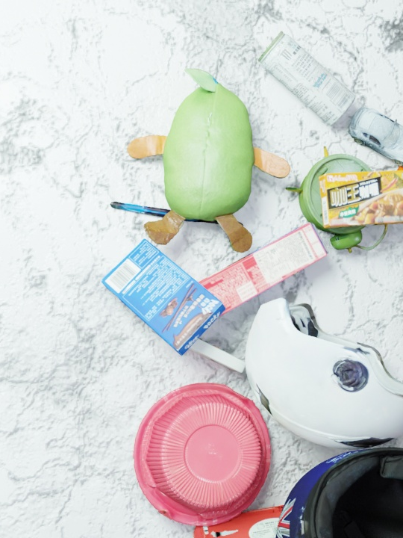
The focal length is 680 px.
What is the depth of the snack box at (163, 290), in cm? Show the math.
Edge pixels: (123, 258), (204, 331)
Actual size ≈ 14.3 cm
Apparent size = sqrt((204 - 123)^2 + (331 - 258)^2) = 109 px
Depth = focal length * actual size / apparent size = 680 * 14.3 / 109 = 89.2 cm
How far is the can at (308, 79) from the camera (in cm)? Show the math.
Edge pixels: (270, 43), (351, 114)
Actual size ≈ 15.8 cm
Apparent size = sqrt((351 - 270)^2 + (114 - 43)^2) = 108 px
Depth = focal length * actual size / apparent size = 680 * 15.8 / 108 = 99.5 cm
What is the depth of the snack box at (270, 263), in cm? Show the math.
Edge pixels: (214, 295), (320, 239)
Actual size ≈ 16.9 cm
Apparent size = sqrt((320 - 214)^2 + (295 - 239)^2) = 120 px
Depth = focal length * actual size / apparent size = 680 * 16.9 / 120 = 95.8 cm
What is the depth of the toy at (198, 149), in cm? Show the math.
Edge pixels: (247, 109), (147, 236)
Actual size ≈ 22.1 cm
Apparent size = sqrt((247 - 147)^2 + (236 - 109)^2) = 162 px
Depth = focal length * actual size / apparent size = 680 * 22.1 / 162 = 92.8 cm
